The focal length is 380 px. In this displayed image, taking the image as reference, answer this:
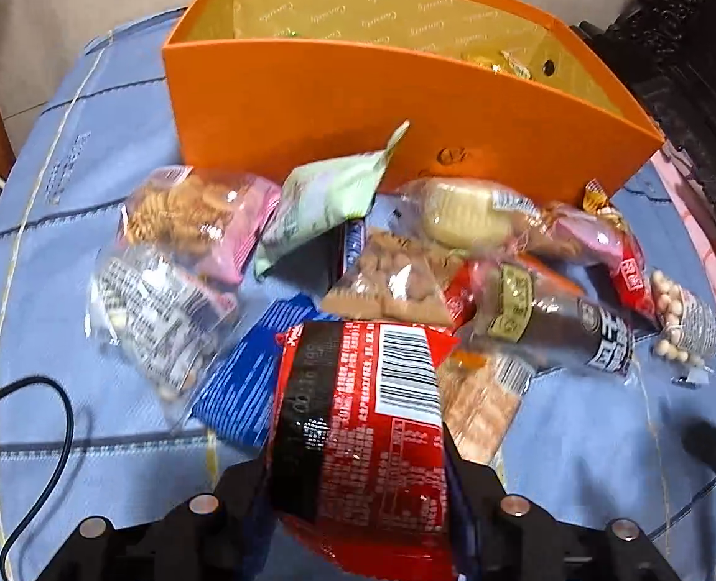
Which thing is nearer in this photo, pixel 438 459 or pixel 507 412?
pixel 438 459

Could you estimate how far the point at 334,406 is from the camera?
93 millimetres

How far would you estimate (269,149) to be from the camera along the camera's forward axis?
0.708ft

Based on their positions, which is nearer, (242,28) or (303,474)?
(303,474)

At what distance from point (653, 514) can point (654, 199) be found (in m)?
0.363

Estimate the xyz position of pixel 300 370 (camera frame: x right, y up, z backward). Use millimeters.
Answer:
(-16, -21, -100)

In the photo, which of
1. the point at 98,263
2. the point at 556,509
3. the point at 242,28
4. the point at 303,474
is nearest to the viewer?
the point at 303,474

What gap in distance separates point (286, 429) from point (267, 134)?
172mm

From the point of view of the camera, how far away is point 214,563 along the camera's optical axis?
57 millimetres

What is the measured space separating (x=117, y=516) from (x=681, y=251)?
57.1 cm

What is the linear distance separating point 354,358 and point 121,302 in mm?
119

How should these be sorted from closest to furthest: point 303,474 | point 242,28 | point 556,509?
1. point 303,474
2. point 556,509
3. point 242,28

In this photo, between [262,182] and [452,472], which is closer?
[452,472]

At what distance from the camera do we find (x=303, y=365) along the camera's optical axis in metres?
0.101

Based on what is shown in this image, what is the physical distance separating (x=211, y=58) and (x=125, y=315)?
0.130 m

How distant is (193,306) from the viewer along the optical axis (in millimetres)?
159

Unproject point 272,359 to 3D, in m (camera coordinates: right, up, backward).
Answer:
(-0.038, -0.030, -0.166)

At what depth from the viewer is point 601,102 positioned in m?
0.266

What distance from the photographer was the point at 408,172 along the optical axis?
0.245 meters

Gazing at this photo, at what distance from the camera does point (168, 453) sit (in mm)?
168

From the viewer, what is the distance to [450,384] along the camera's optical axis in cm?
18.8

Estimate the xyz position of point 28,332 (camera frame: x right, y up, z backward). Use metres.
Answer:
(-0.213, -0.018, -0.178)

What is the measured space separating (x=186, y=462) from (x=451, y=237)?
0.190m
